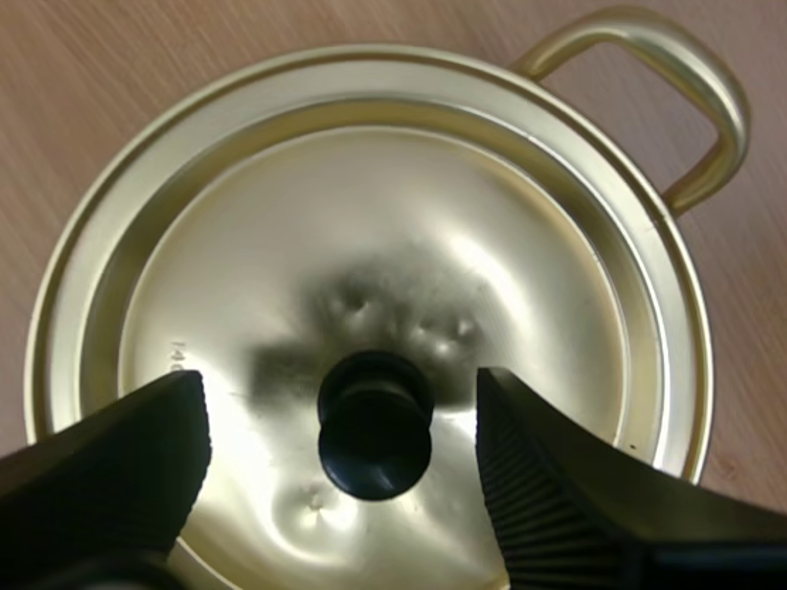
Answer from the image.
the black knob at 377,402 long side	3 centimetres
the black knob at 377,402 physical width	2 centimetres
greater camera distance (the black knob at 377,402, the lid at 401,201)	the lid
